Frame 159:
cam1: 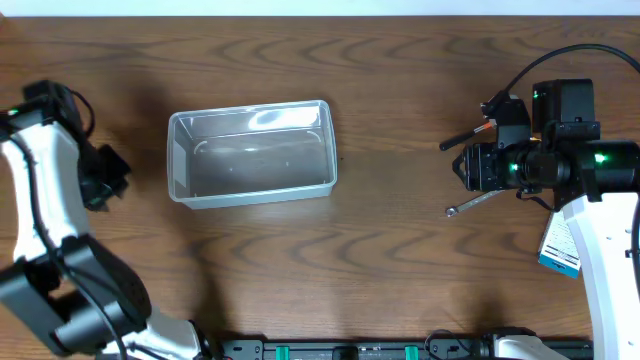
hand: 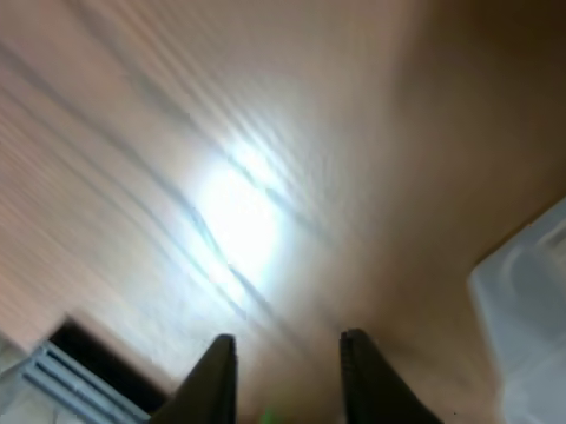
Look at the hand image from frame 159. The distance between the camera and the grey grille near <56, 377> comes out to 0.303 metres.
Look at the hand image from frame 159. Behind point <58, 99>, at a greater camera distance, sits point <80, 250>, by 0.044 metres.
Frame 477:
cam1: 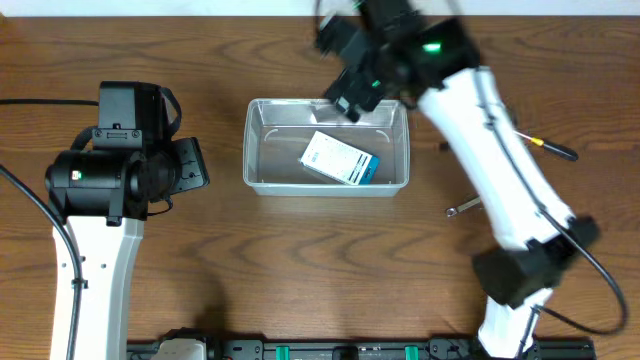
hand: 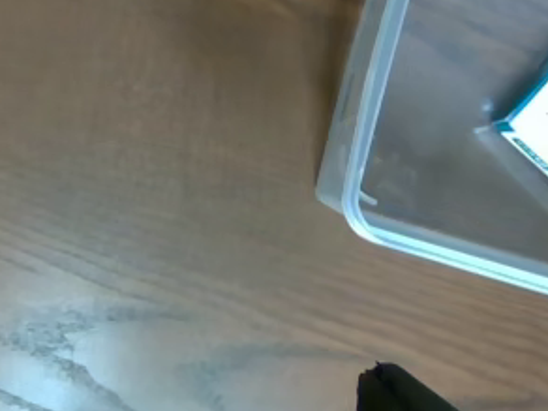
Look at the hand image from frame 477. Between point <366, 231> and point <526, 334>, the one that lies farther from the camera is point <526, 334>.
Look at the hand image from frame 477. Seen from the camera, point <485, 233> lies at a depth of 0.382 metres.
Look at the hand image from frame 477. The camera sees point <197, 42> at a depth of 0.343 metres.
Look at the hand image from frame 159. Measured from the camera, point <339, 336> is 0.261 metres away.
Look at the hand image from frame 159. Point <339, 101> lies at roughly 0.197 metres from the camera.
